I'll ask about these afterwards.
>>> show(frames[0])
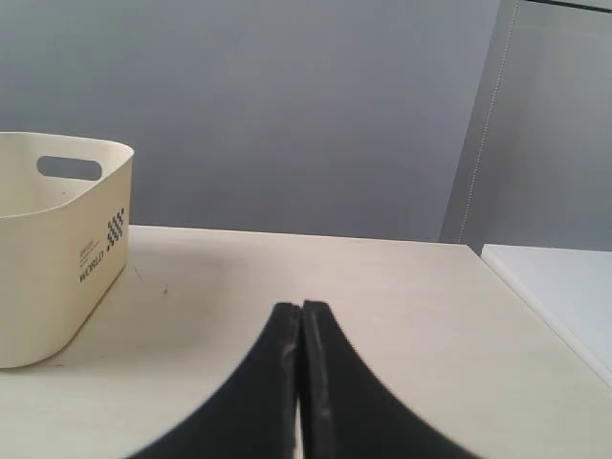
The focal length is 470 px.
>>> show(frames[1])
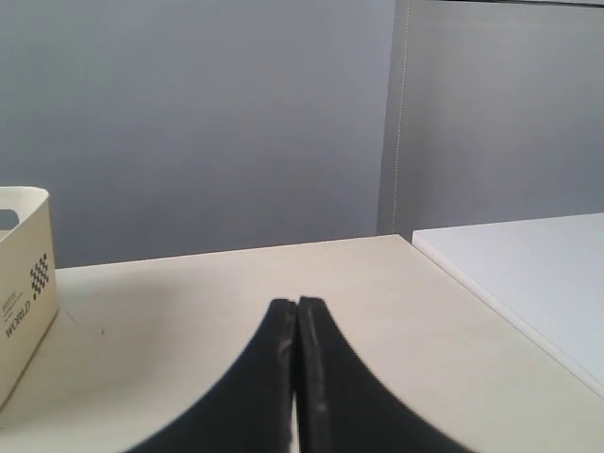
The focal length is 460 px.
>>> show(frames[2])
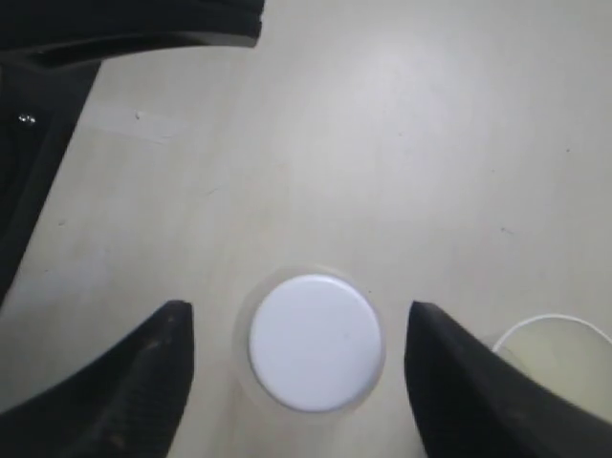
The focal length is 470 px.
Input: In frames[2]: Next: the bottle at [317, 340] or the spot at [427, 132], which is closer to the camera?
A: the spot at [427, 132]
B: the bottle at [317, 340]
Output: B: the bottle at [317, 340]
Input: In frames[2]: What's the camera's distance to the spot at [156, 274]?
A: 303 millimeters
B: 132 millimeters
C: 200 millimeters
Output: A: 303 millimeters
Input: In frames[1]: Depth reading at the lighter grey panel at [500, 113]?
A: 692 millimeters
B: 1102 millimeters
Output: B: 1102 millimeters
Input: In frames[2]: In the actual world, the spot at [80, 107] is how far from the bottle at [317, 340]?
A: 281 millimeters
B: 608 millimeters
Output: A: 281 millimeters
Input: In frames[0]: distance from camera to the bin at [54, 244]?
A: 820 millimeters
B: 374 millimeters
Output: B: 374 millimeters
